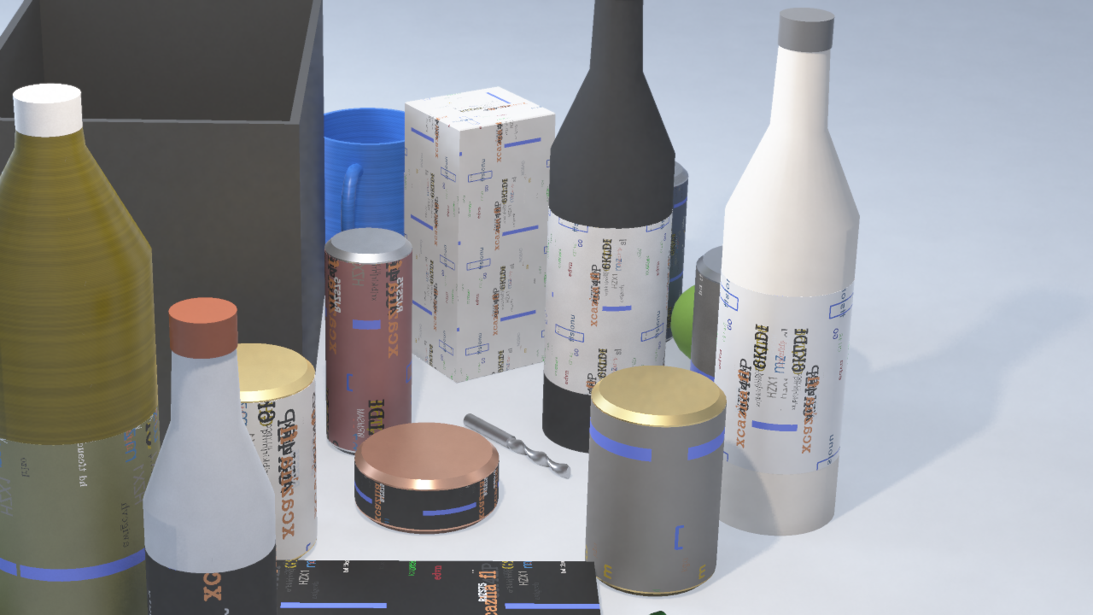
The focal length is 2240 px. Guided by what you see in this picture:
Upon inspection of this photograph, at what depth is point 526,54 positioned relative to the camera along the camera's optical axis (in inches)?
87.66

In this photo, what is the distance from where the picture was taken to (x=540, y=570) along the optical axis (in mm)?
1227

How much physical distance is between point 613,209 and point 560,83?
81.8 centimetres

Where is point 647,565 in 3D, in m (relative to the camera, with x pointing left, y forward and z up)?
(-0.055, 1.222, -0.141)

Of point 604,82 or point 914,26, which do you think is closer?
point 604,82

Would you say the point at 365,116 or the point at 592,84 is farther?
the point at 365,116

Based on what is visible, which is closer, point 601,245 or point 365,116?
point 601,245

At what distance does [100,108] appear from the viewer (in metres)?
1.578

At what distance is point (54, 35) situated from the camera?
61.29 inches

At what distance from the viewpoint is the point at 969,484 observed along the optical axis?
1372 millimetres

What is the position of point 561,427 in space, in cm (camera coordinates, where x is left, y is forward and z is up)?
(-0.9, 140.1, -7.5)

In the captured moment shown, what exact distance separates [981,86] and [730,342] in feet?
3.189

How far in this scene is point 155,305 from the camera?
1321mm

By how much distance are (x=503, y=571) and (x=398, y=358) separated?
191 millimetres

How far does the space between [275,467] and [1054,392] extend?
56.4 centimetres

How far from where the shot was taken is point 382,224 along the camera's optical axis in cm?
164.6

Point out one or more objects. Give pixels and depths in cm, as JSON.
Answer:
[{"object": "can", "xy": [426, 477], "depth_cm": 128.3}]

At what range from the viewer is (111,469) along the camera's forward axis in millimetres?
1053
